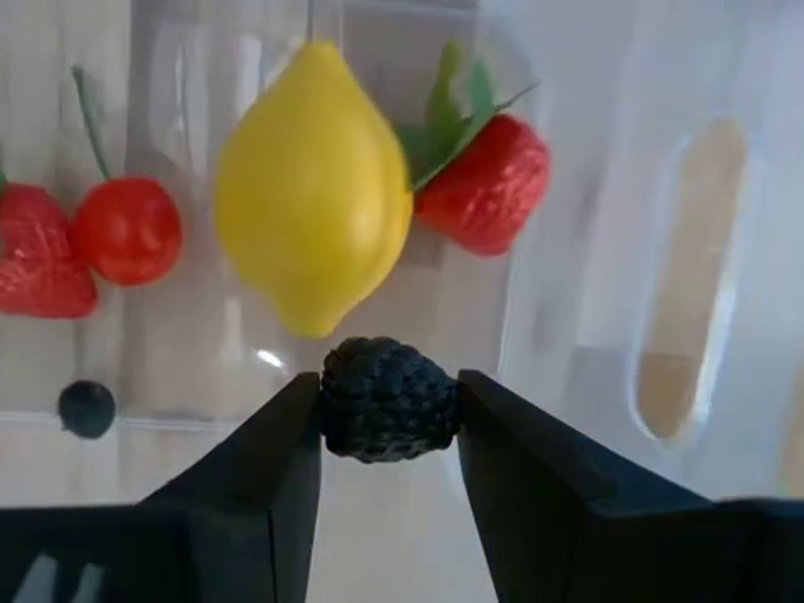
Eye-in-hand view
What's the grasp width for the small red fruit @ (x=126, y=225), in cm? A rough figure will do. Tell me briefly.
Probably around 3 cm.
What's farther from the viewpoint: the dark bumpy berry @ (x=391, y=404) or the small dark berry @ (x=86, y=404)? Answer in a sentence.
The small dark berry is more distant.
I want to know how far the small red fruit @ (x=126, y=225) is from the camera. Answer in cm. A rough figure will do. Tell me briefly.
Close to 13 cm.
